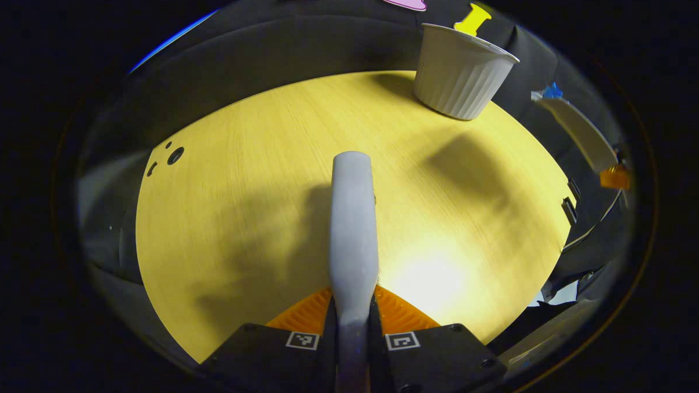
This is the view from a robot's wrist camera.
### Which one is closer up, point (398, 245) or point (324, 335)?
point (324, 335)

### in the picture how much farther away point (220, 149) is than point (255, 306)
approx. 0.115 m

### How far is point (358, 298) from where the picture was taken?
approx. 0.103 m

